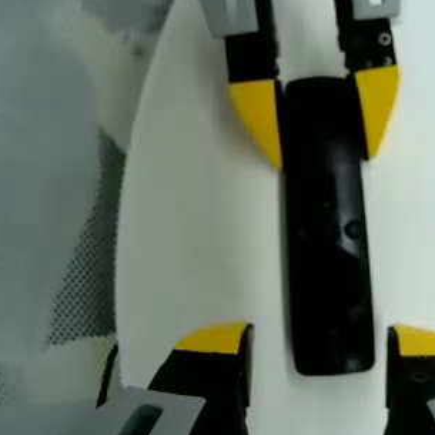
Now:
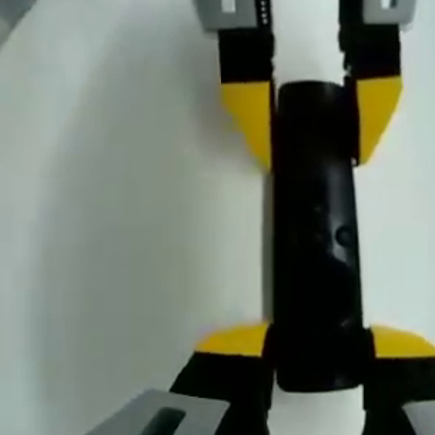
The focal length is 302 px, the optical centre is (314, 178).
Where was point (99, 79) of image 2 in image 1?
hidden
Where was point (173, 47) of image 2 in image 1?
out of view
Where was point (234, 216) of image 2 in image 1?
out of view
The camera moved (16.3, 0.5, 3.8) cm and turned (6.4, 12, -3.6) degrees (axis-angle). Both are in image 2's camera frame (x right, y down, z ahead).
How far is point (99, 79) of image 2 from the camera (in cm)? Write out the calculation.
In image 1: hidden, so can't triangulate
Depth by eye: about 15.9 cm
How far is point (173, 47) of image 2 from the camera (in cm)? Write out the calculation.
In image 1: out of view, so can't triangulate
Depth by eye: about 17.8 cm
